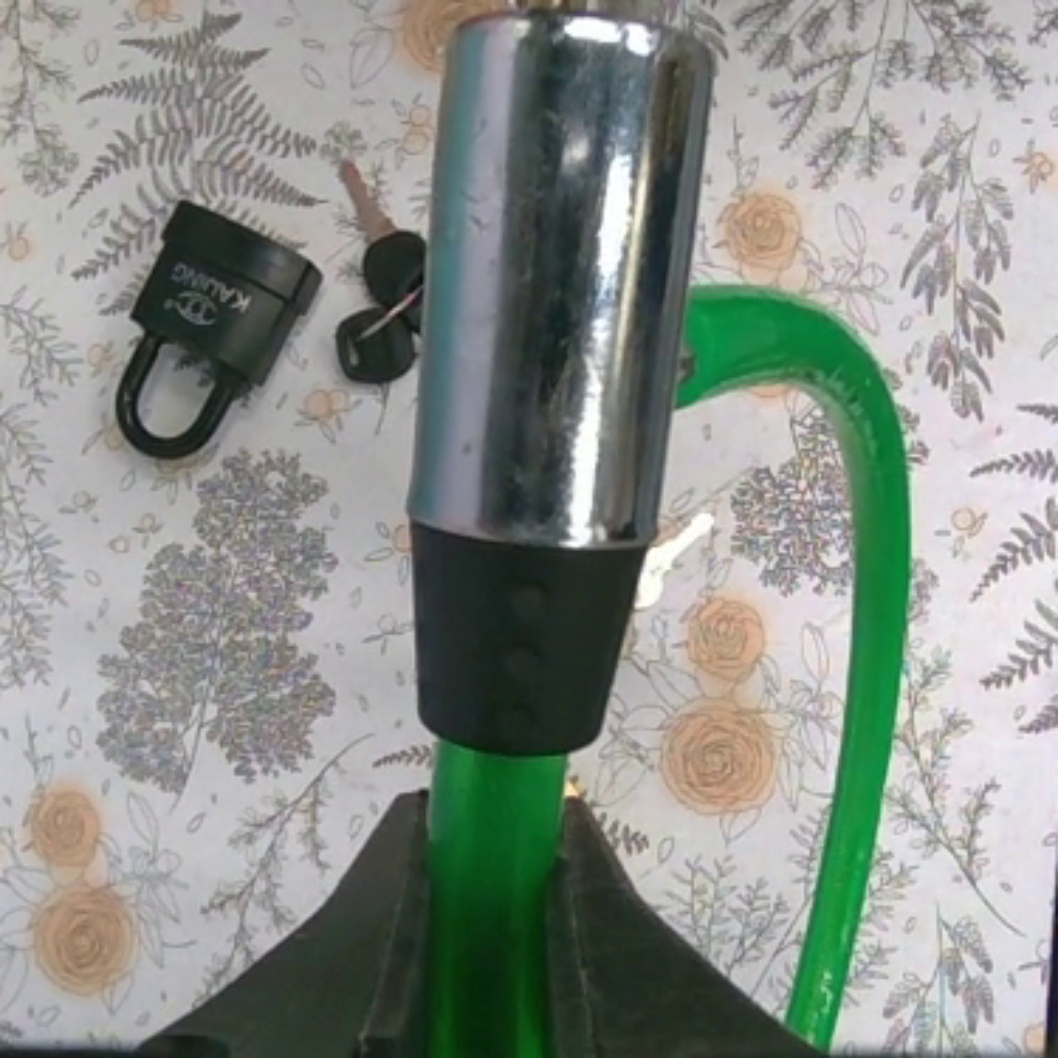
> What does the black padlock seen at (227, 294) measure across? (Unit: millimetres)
Best guess: 54 millimetres.
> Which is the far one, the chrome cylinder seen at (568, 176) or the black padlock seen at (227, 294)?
The black padlock, I'd say.
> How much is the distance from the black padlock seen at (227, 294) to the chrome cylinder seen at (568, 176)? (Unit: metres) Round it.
Straight line: 0.37 metres.
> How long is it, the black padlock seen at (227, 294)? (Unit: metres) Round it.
About 0.09 metres, I think.
